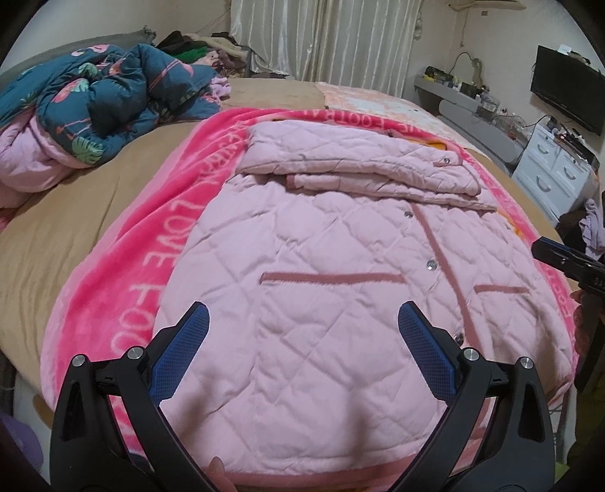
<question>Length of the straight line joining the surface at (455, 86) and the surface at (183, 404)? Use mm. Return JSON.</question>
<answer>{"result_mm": 3152}</answer>
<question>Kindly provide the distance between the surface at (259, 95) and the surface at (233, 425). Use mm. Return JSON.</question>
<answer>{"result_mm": 1191}</answer>
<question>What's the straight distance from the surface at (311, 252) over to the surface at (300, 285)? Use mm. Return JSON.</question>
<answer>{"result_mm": 47}</answer>
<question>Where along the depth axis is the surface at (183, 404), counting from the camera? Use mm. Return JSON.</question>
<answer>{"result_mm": 120}</answer>
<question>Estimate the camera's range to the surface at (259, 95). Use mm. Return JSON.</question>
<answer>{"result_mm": 956}</answer>
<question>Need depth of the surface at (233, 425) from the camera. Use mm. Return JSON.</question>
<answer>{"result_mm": 121}</answer>
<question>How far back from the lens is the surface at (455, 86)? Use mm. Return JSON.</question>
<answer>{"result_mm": 1810}</answer>
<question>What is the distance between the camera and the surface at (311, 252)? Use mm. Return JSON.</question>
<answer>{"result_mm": 242}</answer>
